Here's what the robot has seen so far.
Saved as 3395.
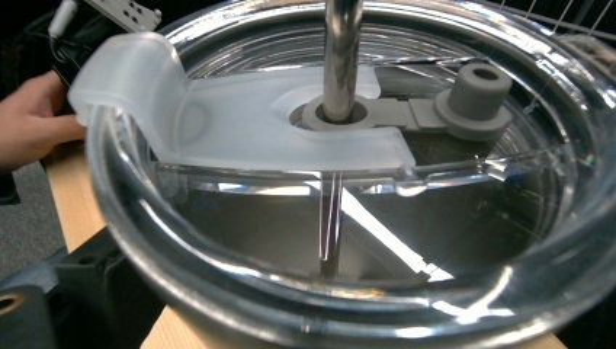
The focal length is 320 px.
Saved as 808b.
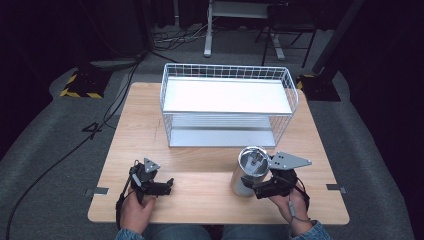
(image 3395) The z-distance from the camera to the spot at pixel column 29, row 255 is 1065 mm.
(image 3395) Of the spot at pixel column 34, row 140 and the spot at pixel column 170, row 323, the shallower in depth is the spot at pixel column 170, row 323.
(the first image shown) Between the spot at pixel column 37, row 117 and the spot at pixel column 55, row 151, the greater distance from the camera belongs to the spot at pixel column 55, row 151.
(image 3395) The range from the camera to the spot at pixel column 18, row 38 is 279 mm.
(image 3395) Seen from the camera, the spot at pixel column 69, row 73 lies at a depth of 267 mm.
